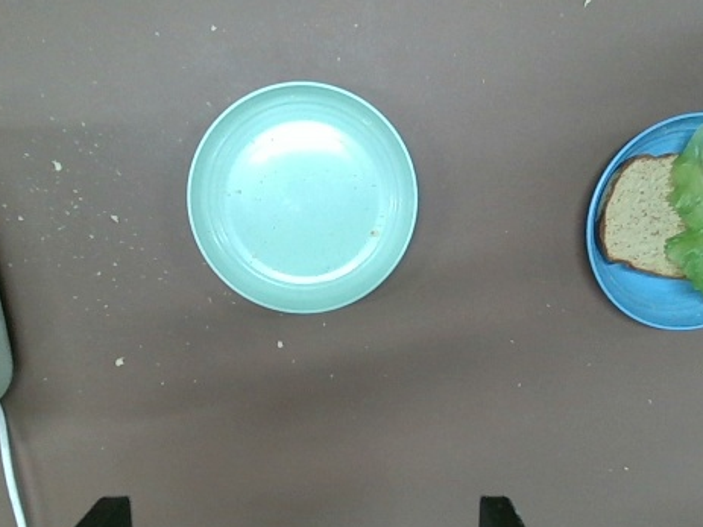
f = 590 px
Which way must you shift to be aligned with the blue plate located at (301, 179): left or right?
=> left
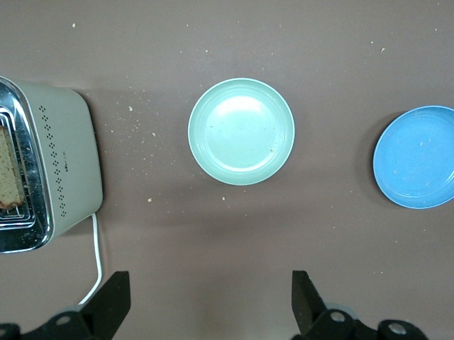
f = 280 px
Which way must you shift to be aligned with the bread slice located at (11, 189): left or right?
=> left
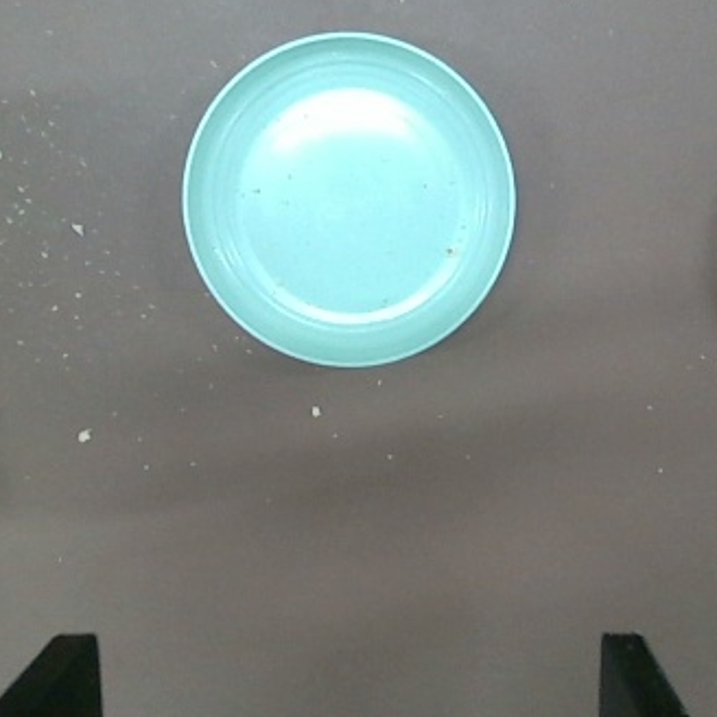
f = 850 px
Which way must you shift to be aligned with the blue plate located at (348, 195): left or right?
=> left
